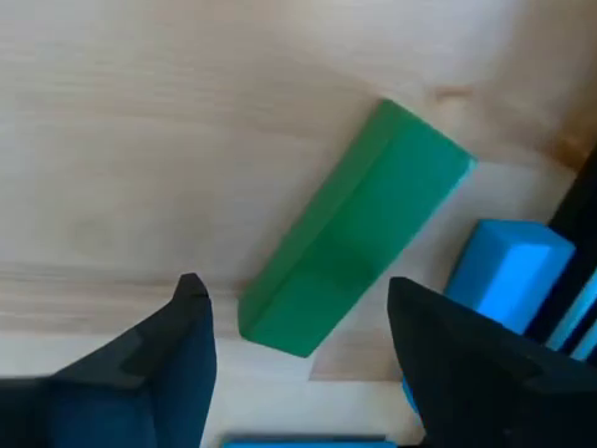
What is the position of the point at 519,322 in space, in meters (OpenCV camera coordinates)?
(0.069, 0.031, 0.132)

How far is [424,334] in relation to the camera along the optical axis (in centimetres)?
8.9

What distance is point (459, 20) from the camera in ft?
0.320

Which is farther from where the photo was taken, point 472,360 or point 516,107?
point 516,107

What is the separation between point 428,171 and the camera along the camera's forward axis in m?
0.101

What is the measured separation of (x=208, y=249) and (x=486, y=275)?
83 mm

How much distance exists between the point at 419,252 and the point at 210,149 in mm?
73

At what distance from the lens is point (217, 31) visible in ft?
0.296

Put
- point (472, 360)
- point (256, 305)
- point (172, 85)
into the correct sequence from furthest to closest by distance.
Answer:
point (256, 305), point (172, 85), point (472, 360)

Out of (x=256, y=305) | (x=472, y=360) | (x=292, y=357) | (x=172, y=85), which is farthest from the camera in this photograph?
(x=292, y=357)

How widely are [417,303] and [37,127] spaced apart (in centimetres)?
9.9

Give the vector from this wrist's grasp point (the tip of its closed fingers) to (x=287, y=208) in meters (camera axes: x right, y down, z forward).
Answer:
(-0.007, -0.023, 0.009)

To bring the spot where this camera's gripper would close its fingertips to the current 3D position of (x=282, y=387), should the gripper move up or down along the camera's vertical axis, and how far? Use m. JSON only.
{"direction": "down", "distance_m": 0.044}

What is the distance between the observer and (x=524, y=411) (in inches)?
2.35

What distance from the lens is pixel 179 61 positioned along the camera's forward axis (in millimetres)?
92

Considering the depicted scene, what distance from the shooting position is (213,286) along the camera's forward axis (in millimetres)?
92

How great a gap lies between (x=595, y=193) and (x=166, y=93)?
0.122 m

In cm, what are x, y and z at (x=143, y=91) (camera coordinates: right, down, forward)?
(-3.7, -3.2, 9.5)

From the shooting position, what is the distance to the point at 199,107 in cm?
9.9

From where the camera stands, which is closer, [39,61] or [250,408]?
[39,61]

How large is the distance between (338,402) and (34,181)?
13.6cm

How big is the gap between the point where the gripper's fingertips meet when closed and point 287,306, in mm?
9

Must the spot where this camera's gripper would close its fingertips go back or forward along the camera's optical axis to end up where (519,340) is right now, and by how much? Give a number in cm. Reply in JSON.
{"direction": "back", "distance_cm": 4.0}

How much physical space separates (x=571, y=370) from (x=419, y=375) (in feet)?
0.126

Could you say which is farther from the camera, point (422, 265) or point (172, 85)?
point (422, 265)

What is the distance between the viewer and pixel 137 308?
0.131 metres

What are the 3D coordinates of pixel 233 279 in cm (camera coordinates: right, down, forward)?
(-2.1, 1.8, 12.9)
